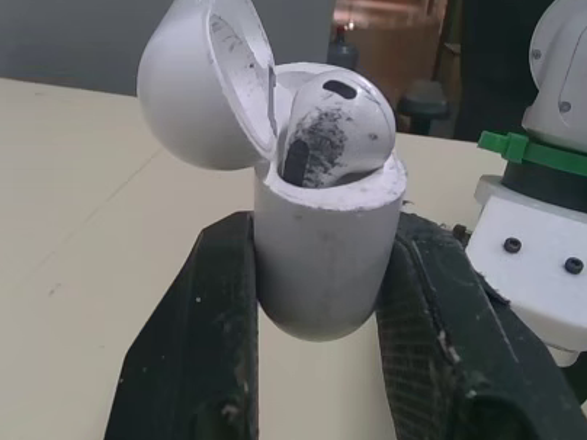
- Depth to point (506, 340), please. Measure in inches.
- 2.6 in
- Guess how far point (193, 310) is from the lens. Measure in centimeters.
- 6.8 cm
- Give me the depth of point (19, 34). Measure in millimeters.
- 780 mm
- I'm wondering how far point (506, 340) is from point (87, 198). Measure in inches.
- 16.6 in
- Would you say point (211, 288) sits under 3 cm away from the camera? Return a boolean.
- false
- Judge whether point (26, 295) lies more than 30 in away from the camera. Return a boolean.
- false
